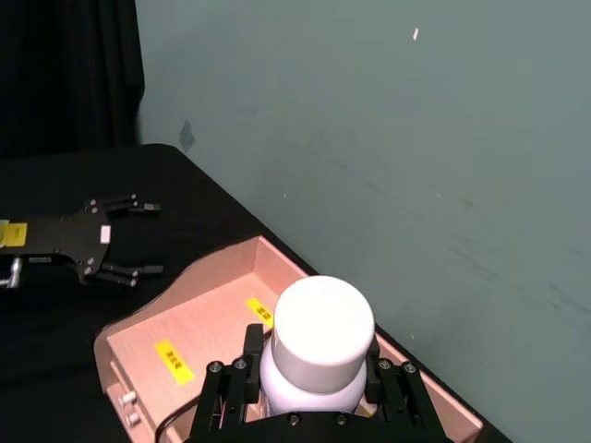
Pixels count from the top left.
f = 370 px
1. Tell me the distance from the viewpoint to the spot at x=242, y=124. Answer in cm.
65.7 centimeters
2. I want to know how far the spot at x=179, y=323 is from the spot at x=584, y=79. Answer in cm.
41.7 centimeters
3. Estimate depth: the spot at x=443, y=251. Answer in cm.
42.7 centimeters
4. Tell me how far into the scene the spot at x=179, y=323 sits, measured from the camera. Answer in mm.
359 millimeters
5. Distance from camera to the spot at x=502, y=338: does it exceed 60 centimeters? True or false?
false
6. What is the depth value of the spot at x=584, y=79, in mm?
295 millimeters
